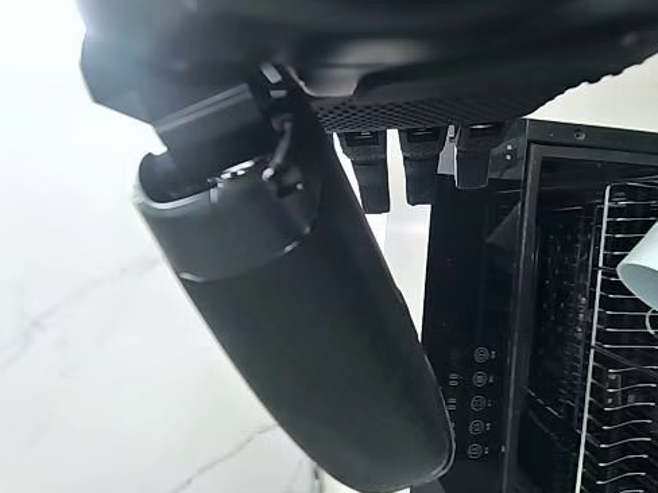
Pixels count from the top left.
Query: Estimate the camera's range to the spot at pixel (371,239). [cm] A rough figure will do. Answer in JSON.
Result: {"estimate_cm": 7}
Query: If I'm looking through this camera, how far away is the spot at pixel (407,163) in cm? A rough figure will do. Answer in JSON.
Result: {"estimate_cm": 15}
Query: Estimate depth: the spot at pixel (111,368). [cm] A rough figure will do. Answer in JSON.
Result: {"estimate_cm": 79}
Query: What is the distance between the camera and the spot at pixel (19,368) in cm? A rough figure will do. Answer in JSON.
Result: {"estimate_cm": 77}
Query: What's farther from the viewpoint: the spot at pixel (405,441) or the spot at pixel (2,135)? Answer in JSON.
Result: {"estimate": "spot at pixel (2,135)"}
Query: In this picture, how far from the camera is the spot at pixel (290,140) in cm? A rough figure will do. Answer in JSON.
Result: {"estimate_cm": 6}
